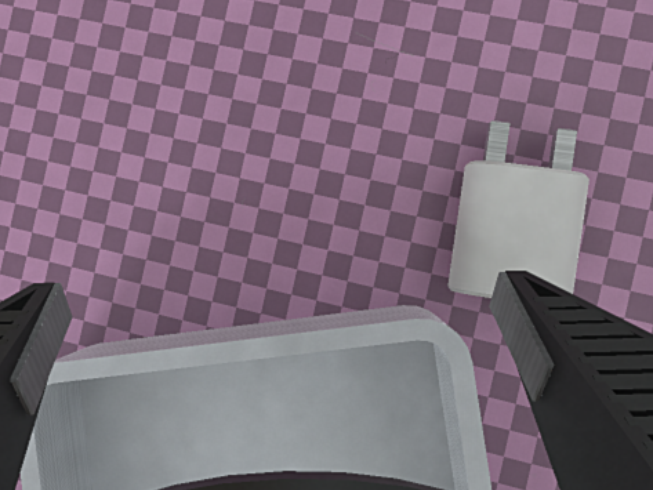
1. Quick one: depth of the tray at (257, 410)?
A) 5.0 in B) 3.1 in C) 8.1 in D) 1.9 in
C
2. Quick one: depth of the plug at (518, 217)?
A) 7.3 in B) 12.7 in
A
3. Quick one: depth of the surface at (177, 156)?
A) 12.3 in B) 8.2 in
B
4. Quick one: depth of the surface at (345, 101)?
A) 4.0 in B) 16.4 in C) 2.0 in D) 8.1 in
D
5. Quick one: depth of the surface at (301, 400)?
A) 12.5 in B) 3.3 in C) 8.1 in D) 5.2 in
C
6. Quick one: depth of the surface at (447, 250)?
A) 12.4 in B) 18.9 in C) 28.8 in D) 8.1 in
D
